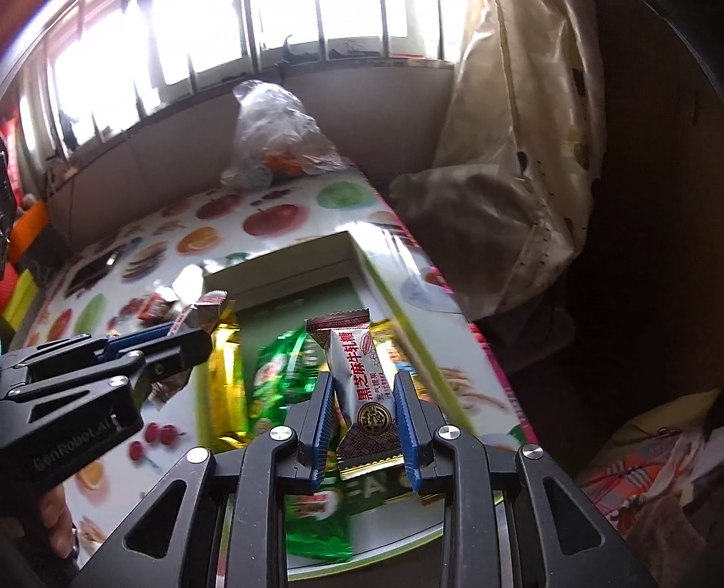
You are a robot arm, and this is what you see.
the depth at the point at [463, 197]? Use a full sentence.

The depth of the point at [463, 197] is 0.484 metres.

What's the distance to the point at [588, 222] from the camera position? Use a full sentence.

The depth of the point at [588, 222] is 0.385 metres.

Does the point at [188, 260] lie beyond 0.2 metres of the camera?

Yes.

